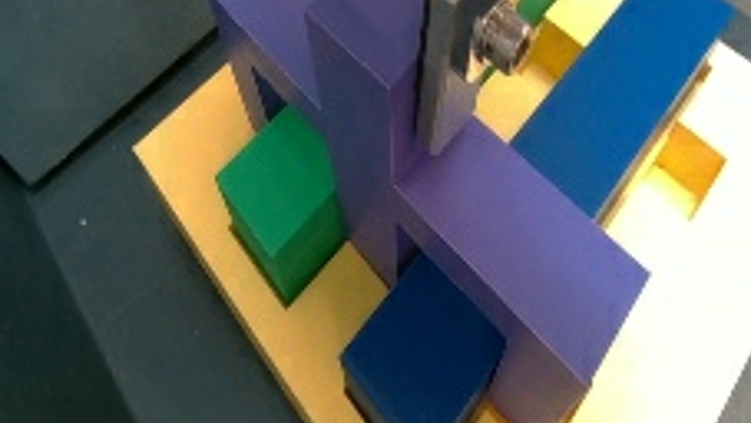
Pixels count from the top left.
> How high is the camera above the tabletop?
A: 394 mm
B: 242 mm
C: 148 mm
B: 242 mm
